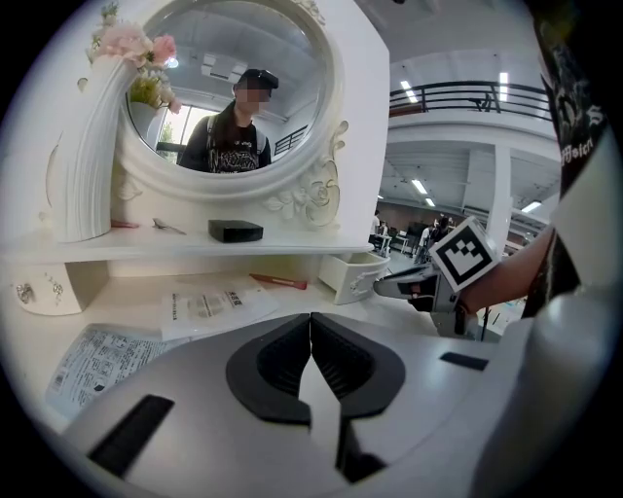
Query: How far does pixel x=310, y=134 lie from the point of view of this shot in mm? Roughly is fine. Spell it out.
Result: two hundred eighty-seven millimetres
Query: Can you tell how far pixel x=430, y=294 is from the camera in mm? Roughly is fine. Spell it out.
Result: one hundred seventy millimetres
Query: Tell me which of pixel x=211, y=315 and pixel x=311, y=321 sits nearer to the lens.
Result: pixel x=311, y=321
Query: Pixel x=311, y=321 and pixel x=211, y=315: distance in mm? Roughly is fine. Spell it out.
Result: one hundred forty-four millimetres
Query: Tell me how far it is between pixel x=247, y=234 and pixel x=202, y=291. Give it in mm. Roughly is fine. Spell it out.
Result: one hundred nineteen millimetres
